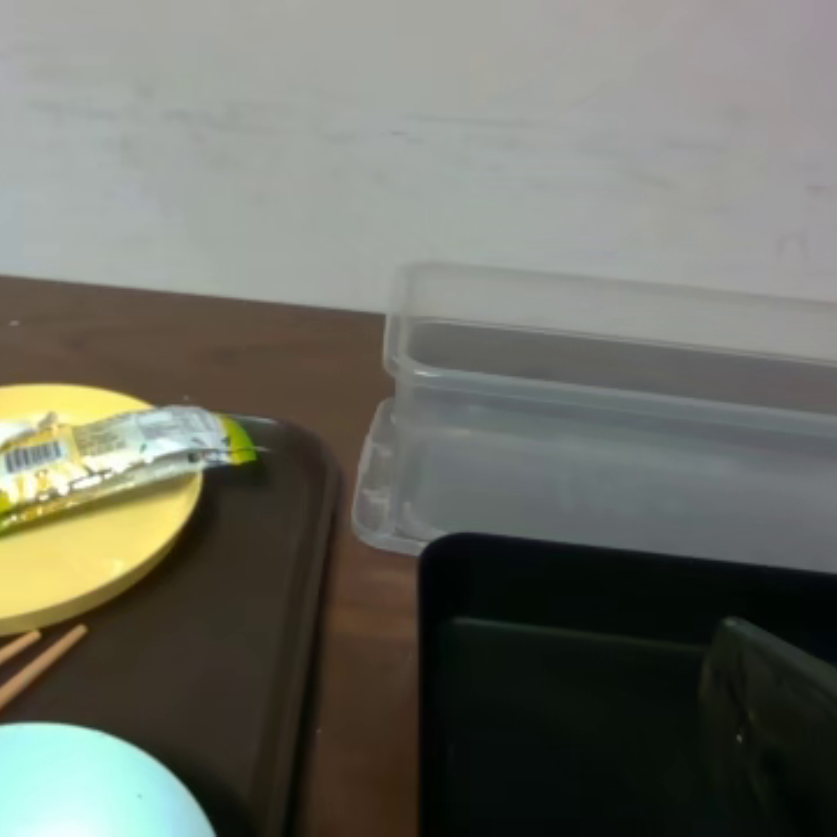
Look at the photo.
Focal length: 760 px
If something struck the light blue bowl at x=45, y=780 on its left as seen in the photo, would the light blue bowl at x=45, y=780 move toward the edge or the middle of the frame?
the middle
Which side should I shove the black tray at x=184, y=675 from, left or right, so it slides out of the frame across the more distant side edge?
left
